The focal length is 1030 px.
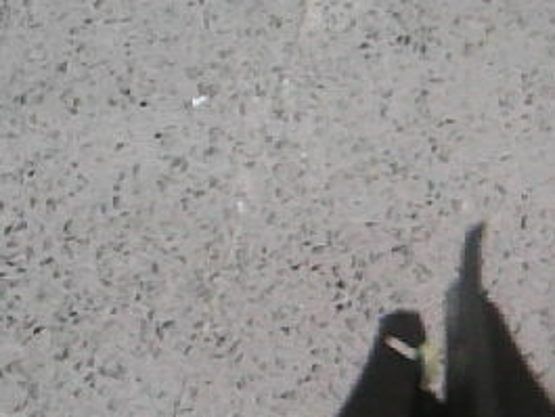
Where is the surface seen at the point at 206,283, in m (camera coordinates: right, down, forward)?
(-0.017, 0.018, 0.257)

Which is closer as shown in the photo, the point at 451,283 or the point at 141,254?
the point at 451,283

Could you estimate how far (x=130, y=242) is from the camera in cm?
26.5

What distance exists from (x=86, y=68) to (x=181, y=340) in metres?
0.082

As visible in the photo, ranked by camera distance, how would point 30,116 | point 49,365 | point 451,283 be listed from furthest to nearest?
point 30,116 → point 49,365 → point 451,283

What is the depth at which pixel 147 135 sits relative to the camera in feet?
0.903

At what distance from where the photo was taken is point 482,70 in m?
0.265

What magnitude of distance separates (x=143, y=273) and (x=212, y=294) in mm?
18

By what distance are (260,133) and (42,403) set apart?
0.267ft

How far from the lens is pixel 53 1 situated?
0.974 ft

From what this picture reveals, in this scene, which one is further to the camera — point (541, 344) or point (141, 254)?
point (141, 254)

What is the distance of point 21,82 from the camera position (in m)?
0.288

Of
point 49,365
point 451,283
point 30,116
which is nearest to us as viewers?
point 451,283

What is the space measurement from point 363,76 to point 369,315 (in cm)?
6.5

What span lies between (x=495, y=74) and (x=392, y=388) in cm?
18.3

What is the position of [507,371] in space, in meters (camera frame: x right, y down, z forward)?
(0.021, 0.015, 0.095)

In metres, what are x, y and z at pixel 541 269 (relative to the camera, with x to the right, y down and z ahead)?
(0.063, 0.015, 0.243)

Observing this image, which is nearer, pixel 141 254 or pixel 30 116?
pixel 141 254

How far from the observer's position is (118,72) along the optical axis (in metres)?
0.284

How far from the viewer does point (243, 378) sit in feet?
0.810

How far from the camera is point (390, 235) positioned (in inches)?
9.97

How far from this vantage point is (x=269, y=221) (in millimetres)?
260

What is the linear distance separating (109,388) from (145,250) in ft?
0.110
